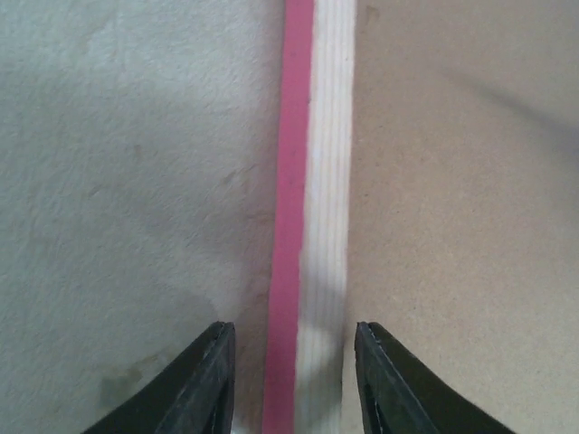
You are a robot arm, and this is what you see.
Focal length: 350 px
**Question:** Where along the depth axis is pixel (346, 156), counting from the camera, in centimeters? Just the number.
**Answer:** 10.0

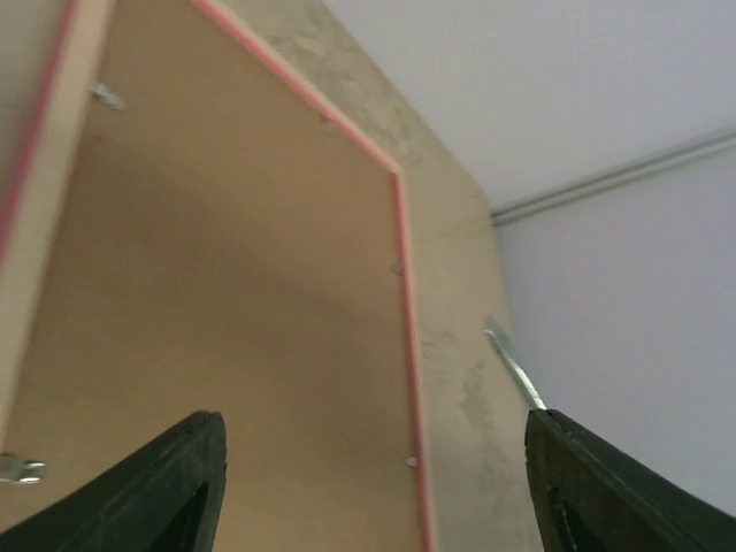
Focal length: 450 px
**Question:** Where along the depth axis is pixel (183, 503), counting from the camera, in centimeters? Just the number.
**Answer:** 7.6

